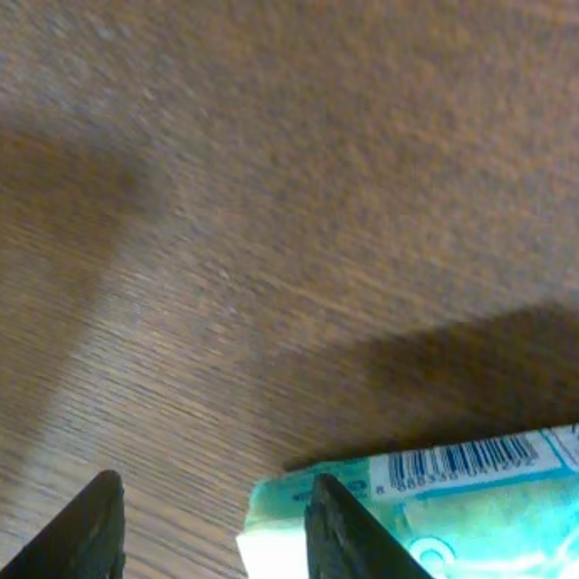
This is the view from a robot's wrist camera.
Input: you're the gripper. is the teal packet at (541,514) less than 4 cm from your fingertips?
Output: No.
